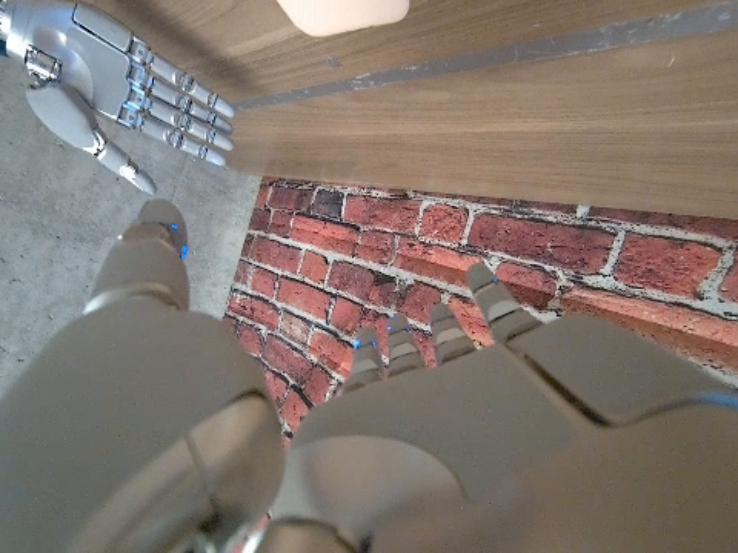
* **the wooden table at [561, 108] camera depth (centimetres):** 32
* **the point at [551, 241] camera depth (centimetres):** 49
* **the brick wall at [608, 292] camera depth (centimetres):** 43
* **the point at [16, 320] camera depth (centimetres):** 65
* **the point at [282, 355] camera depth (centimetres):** 78
